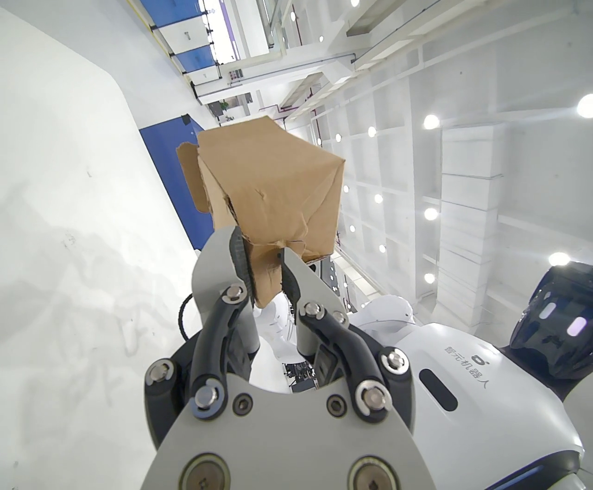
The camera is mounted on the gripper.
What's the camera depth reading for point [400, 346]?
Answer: 16.6 inches
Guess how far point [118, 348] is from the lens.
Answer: 11.3 inches
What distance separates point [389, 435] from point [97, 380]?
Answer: 12.8 inches
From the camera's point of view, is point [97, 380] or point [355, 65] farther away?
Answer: point [355, 65]
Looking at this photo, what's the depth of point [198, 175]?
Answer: 8.0 inches
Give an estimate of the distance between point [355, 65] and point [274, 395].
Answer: 231.2 inches
